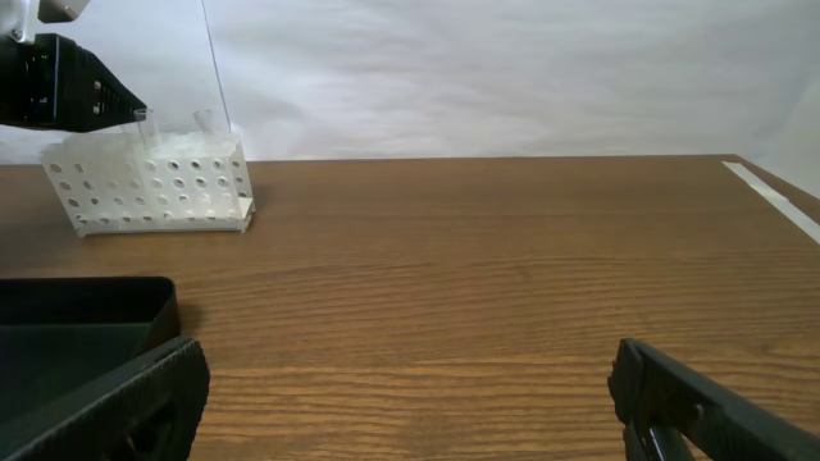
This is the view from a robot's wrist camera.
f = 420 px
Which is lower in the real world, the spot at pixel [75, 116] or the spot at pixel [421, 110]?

spot at pixel [421, 110]

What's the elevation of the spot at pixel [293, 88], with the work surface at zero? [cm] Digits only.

10.4

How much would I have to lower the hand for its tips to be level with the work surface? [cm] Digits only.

16.8

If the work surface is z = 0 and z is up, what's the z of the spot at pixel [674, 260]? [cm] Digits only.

0.0

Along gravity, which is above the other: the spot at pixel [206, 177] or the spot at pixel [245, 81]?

spot at pixel [245, 81]

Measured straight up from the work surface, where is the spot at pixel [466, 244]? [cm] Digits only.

0.0

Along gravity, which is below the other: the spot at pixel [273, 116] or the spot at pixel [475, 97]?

spot at pixel [273, 116]

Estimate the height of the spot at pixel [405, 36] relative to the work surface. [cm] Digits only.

16.8

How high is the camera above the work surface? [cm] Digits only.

24.6

